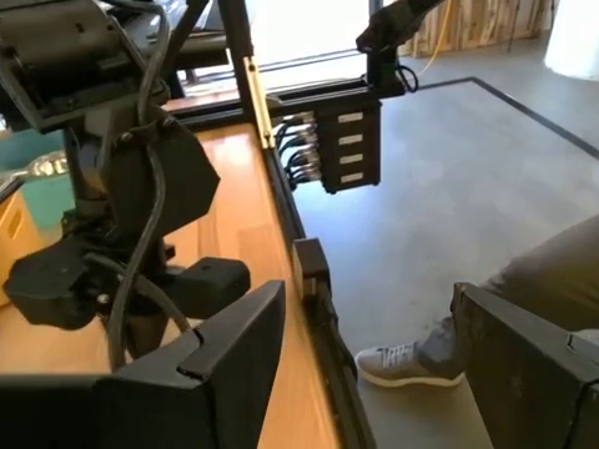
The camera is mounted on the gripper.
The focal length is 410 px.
[request] how far away is pixel (439, 160) from the camera in this shot
Use a full sentence.
[reply] Measured from the camera, pixel (439, 160) is 212 cm away.
[request] Tell me the distance between pixel (5, 221) and pixel (516, 43). Use a full sentence.
[reply] From pixel (5, 221) to pixel (516, 43) it is 404 cm.
[request] Pixel (486, 18) and pixel (5, 221): which is further from the camera? Use a full sentence.
[reply] Between pixel (486, 18) and pixel (5, 221), the one lying at greater depth is pixel (486, 18).
[request] What's the range from the camera to pixel (192, 120)? Use a full sentence.
[reply] In this image, the depth of pixel (192, 120) is roughly 73 cm.
[request] Distance between pixel (192, 120) and pixel (486, 18) please
Use a full sentence.
[reply] Going straight from pixel (192, 120) to pixel (486, 18) covers 334 cm.
[request] Depth of pixel (516, 43) from the viewer? Use a full sentence.
[reply] The estimated depth of pixel (516, 43) from the camera is 342 cm.
